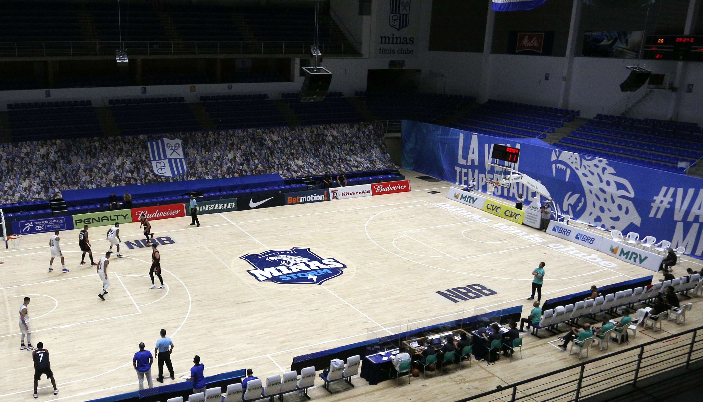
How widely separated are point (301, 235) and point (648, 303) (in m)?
12.1

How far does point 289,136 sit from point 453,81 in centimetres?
1225

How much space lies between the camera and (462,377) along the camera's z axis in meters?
14.5

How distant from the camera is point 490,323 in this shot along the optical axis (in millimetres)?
16260

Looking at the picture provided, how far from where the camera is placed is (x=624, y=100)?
32837 millimetres

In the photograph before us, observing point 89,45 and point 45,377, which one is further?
point 89,45

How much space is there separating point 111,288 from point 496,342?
11.3 m

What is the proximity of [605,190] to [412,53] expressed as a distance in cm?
1924

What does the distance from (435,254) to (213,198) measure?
34.5ft

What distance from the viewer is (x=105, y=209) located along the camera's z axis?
26.7m

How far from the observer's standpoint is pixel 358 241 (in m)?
24.9

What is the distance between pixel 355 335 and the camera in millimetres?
16459

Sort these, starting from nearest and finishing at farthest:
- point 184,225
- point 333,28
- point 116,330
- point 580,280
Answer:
point 116,330 → point 580,280 → point 184,225 → point 333,28

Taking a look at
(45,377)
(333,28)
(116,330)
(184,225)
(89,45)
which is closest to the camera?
(45,377)

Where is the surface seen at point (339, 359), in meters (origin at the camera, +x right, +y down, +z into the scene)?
(-0.28, 3.56, 14.11)

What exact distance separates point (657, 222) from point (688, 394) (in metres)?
16.6

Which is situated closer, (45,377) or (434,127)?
(45,377)

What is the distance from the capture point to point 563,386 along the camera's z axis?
13.0m

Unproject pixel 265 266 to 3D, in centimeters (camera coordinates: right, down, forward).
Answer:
(-296, 225, 2138)

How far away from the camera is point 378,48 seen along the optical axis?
42.0 m

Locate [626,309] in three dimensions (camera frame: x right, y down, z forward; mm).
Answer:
(7421, 3046, 18624)

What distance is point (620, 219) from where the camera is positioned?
27708mm

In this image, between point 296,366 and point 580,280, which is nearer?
point 296,366
